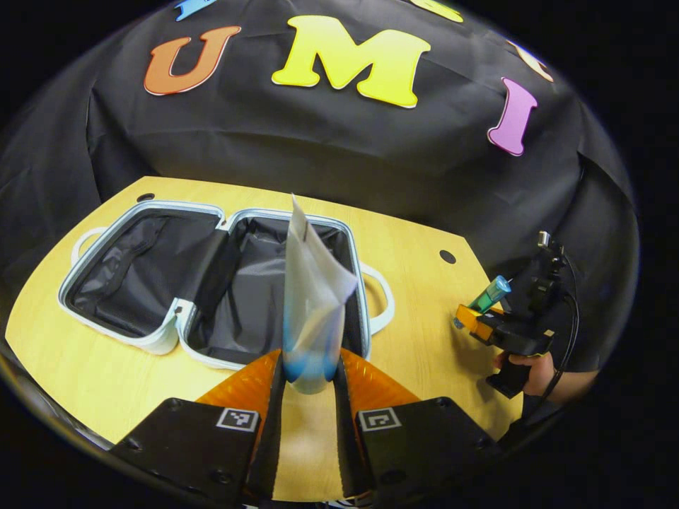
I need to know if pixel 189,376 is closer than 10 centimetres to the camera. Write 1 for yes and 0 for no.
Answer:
0
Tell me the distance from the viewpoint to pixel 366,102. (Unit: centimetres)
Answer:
approximately 39.7 centimetres
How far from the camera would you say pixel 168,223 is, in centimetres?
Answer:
approximately 32.8 centimetres
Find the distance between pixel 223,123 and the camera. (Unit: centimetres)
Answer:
approximately 41.2 centimetres
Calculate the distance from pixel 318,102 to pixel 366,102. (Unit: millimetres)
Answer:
approximately 107 millimetres
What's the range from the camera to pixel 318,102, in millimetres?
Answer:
approximately 395 millimetres
